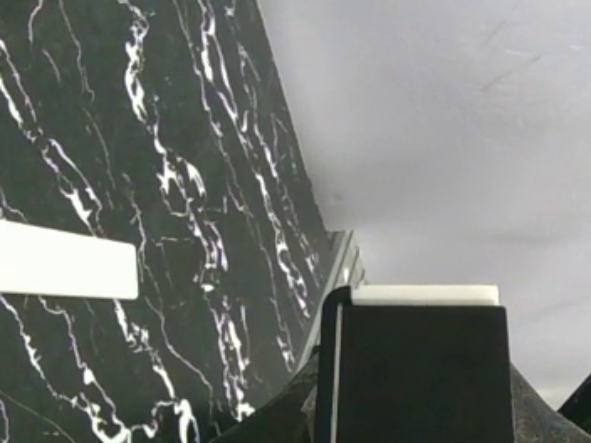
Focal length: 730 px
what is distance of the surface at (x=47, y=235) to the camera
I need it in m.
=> about 0.337 m
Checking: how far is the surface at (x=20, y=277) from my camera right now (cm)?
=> about 31.6 cm
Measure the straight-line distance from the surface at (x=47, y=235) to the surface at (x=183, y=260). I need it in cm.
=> about 12.5 cm
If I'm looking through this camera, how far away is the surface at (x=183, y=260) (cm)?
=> about 45.3 cm
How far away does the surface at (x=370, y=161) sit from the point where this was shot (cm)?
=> about 77.2 cm
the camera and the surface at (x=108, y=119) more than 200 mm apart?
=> yes
